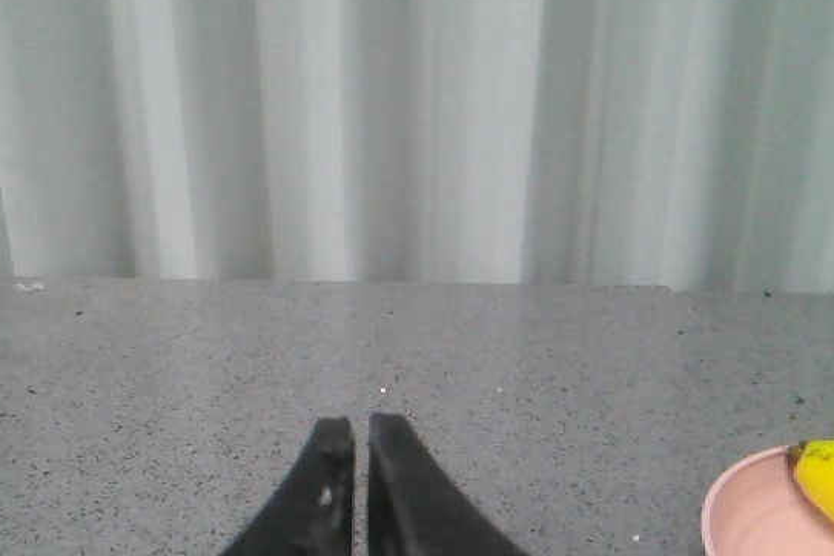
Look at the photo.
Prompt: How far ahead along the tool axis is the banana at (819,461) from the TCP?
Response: 18.8 cm along the approach axis.

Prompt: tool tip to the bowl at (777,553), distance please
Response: 29.0 cm in a straight line.

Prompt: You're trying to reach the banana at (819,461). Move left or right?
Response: The banana at (819,461)? right.

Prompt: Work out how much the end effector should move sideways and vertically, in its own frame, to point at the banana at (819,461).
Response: Move 20.5 cm to the right and 11.5 cm down.

